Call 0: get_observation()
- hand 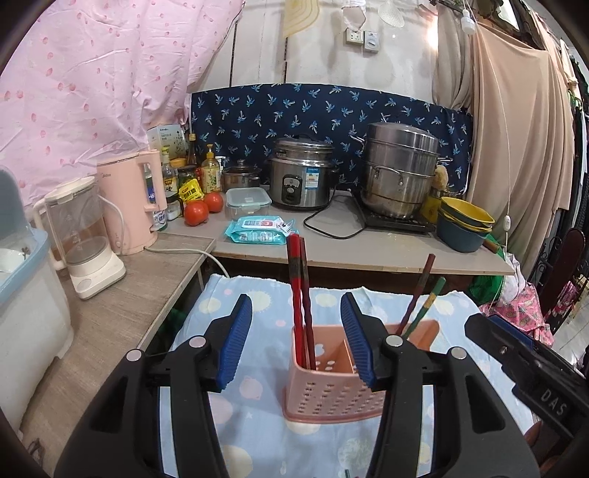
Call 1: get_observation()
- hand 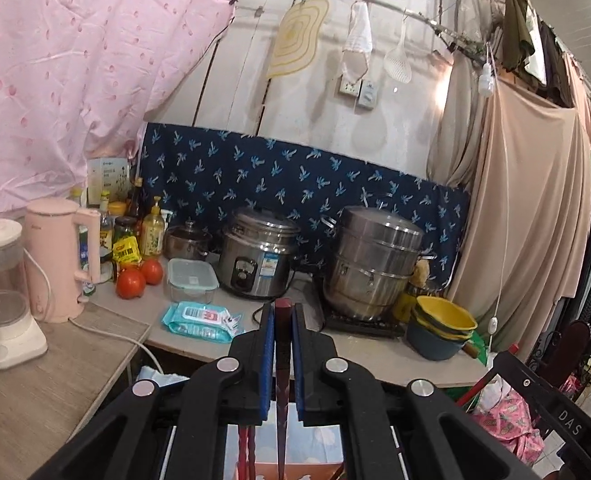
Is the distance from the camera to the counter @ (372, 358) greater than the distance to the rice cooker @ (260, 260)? No.
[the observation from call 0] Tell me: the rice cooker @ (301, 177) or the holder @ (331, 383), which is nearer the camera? The holder.
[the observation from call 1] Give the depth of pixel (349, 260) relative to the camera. About 0.788 m.
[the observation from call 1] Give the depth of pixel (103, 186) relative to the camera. About 0.785 m.
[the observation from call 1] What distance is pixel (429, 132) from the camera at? About 1.155 m.
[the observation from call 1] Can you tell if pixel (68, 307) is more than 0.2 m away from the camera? Yes.
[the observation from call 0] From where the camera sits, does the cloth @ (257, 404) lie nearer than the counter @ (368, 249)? Yes.
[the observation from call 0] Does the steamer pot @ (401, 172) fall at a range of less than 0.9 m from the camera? Yes.
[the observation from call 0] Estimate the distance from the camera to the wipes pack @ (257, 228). About 0.608 m.
